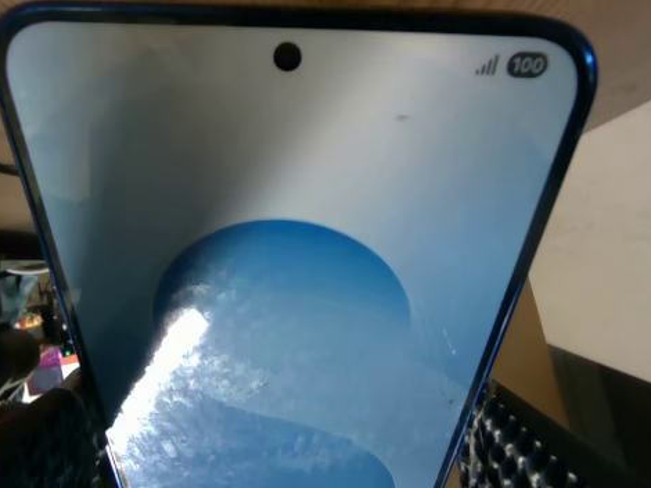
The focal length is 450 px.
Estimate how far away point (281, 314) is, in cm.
8.0
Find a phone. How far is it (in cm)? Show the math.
Location: (291, 164)
Opposite edges: (41, 242), (533, 254)
Size in the image = √((533 − 41)² + (254 − 242)²) = 492 px
Physical size ≈ 8.1 cm
Depth = focal length × physical size / size in the image = 450 × 8.1 / 492 = 7.4 cm
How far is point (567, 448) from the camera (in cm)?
6.7
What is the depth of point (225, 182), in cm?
7.0
